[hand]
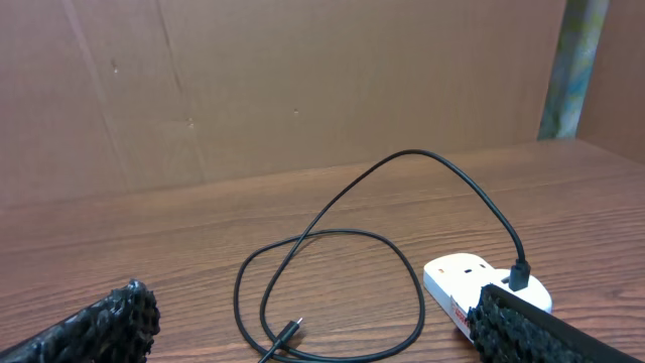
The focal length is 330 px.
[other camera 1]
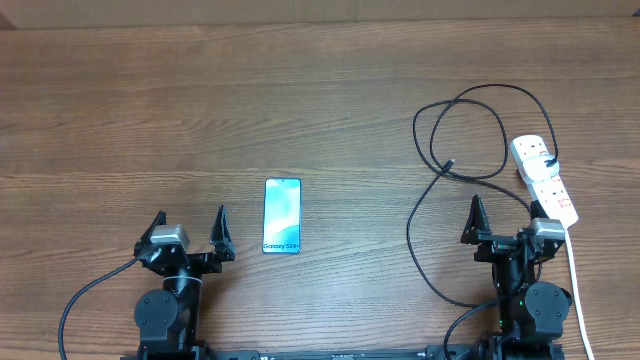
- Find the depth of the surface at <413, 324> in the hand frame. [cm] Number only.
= 29.8
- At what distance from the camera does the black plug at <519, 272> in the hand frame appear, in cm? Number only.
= 23.6
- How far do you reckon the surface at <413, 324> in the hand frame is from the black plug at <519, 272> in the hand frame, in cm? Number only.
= 10.7
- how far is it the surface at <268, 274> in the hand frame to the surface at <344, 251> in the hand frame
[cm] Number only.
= 9.5
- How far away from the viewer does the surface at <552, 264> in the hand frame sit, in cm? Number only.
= 34.3
